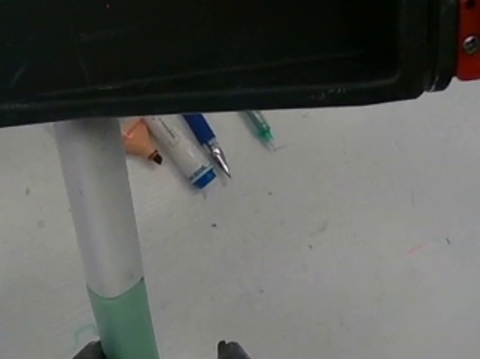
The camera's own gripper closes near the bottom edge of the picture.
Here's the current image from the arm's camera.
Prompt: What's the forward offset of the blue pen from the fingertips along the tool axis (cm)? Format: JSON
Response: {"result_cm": 20.0}

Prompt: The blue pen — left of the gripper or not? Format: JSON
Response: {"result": false}

